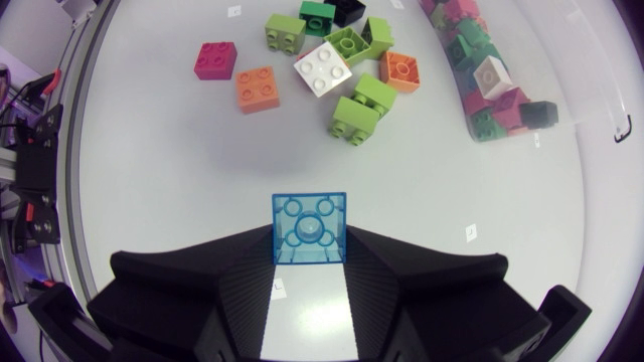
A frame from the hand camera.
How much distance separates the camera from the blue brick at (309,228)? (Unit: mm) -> 103mm or so.
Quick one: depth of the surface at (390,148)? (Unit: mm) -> Looks like 191mm.
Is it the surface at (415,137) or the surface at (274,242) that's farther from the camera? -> The farther one is the surface at (415,137).
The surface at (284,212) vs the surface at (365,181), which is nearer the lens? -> I'd say the surface at (284,212).
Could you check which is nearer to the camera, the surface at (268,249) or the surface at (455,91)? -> Looks like the surface at (268,249).
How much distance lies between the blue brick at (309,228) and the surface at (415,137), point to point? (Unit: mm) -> I'd say 144mm.
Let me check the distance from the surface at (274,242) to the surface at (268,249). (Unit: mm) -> Approximately 8mm.
